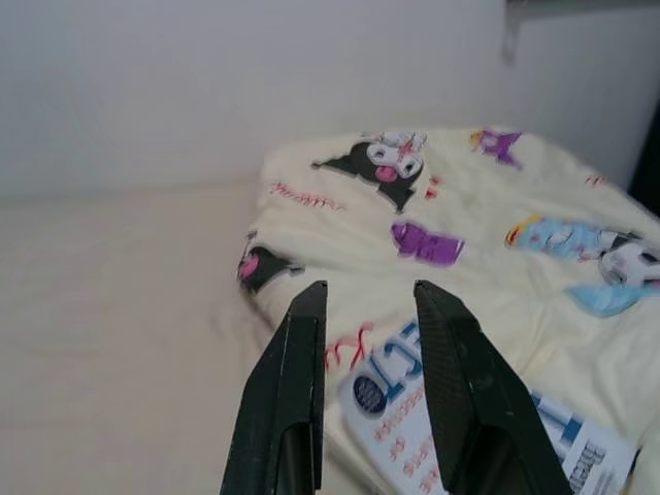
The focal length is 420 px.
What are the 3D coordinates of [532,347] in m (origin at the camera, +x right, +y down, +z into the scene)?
(0.193, 0.101, 0.399)

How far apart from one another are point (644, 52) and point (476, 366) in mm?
1177

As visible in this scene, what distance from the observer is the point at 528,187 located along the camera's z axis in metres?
0.77

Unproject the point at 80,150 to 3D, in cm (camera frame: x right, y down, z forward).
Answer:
(-56.6, -20.8, 92.1)

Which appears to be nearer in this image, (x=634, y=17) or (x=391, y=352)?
(x=391, y=352)

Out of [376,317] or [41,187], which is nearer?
[376,317]

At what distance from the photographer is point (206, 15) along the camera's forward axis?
0.81 m

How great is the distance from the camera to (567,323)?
16.07 inches

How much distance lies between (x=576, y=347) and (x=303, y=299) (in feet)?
1.26

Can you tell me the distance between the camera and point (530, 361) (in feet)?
1.27

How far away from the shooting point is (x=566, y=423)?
0.34 meters

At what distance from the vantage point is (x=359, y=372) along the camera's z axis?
0.36 meters

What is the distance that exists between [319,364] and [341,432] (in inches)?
12.45

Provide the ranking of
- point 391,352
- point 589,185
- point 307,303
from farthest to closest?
1. point 589,185
2. point 391,352
3. point 307,303

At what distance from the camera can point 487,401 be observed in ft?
0.23

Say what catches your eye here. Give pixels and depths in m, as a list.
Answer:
- packet (414, 411): 0.354 m

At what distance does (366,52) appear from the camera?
0.88m

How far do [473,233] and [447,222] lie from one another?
0.167ft
